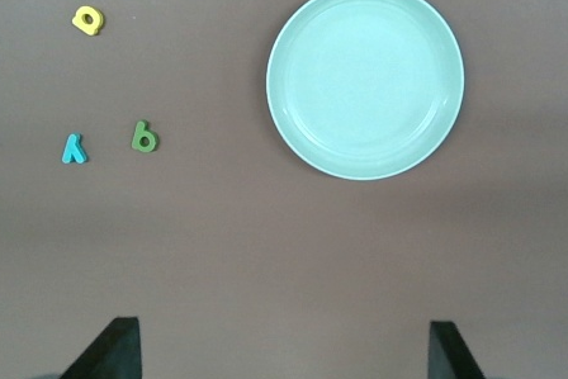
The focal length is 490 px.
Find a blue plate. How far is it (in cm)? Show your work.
Position in the image: (367, 71)
Opposite edges: (266, 81), (463, 81)
Apparent size = 463 − 266 = 197 px
Physical size ≈ 19.8 cm
Distance from the camera = focal length × physical size / apparent size = 490 × 19.8 / 197 = 49.2 cm
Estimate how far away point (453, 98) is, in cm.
50.2
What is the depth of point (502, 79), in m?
0.517
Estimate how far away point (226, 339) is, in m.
0.602
